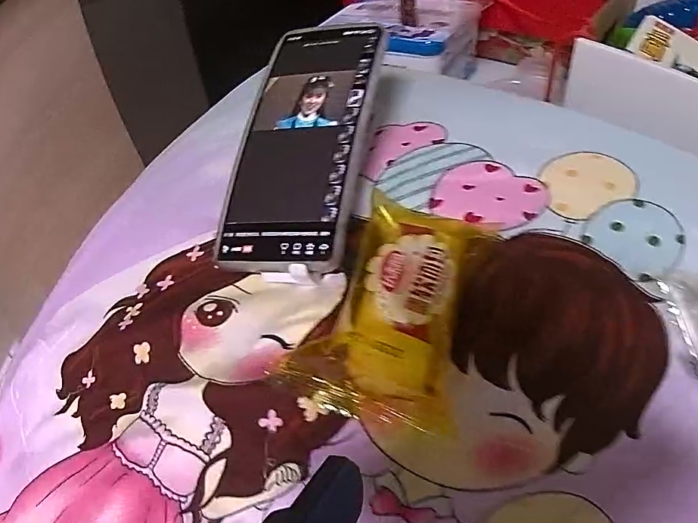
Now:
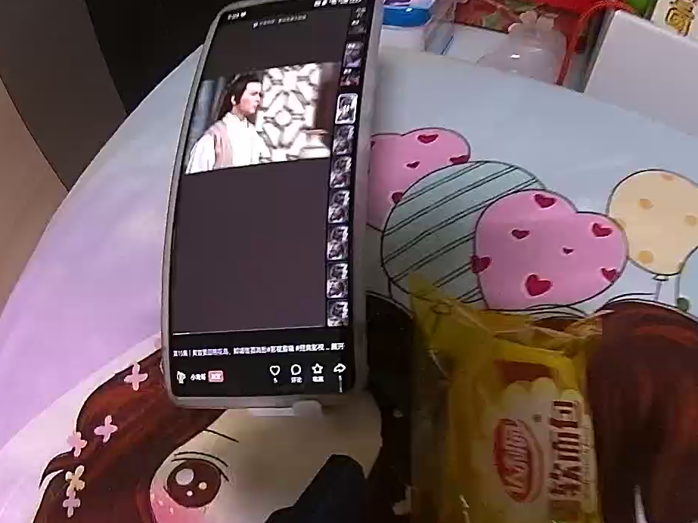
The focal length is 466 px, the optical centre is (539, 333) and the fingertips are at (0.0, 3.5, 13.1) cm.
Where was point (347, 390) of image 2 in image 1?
[326, 260]
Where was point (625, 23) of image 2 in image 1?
[586, 48]
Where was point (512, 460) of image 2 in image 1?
[391, 269]
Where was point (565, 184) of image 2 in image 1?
[511, 158]
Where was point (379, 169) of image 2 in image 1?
[381, 146]
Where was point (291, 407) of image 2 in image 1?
[288, 271]
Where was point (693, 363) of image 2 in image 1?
[583, 278]
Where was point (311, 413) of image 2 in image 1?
[300, 273]
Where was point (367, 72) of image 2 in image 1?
[371, 77]
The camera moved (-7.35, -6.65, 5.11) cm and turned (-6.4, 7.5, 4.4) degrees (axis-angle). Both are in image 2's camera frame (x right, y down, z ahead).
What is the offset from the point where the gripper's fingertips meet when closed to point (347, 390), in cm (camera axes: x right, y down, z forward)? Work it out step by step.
Same point in image 1: (326, 260)
Lens distortion: significant, but it mostly cancels in the depth
Corrected for the turn = (326, 260) rotated by (6.4, -7.5, -4.4) degrees = (233, 219)
Parallax in y = 219 − 390 = -171 px
Pixels from centre = 219 − 333 = -114 px
Depth = (focal length × move down − pixels from centre × move ahead) ÷ parallax = (466 × (-6.65) − (-114) × 5.11) ÷ (-171) = (-3098.9 − (-582.54)) ÷ (-171) = -2516.36 ÷ (-171) = 14.7 cm
Right of the camera ≈ -6.5 cm
Down from the camera ≈ 1.9 cm
Offset = (right, down, depth) − fingertips = (-6.5, 1.9, 14.7) − (0.0, 3.5, 13.1) = (-6.5, -1.6, 1.6) cm
Between the fingers? no
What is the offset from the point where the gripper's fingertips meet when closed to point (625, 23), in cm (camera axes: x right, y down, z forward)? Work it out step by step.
Same point in image 1: (586, 48)
Lens distortion: too large to triangulate
Depth by eye ≈ 23.0 cm
Right of the camera ≈ 5.1 cm
Down from the camera ≈ -18.5 cm
Offset = (right, down, depth) − fingertips = (5.1, -18.5, 23.0) − (0.0, 3.5, 13.1) = (5.1, -22.0, 9.9) cm
Between the fingers? no
